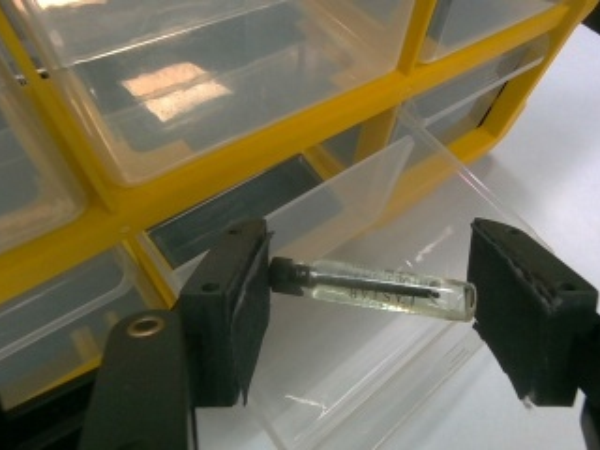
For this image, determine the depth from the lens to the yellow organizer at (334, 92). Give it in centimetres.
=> Roughly 15.3 centimetres.
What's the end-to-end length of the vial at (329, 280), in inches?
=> Roughly 1.7 inches.
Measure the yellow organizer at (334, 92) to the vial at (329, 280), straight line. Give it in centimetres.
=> Roughly 8.8 centimetres.
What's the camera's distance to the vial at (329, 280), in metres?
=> Roughly 0.090 metres.
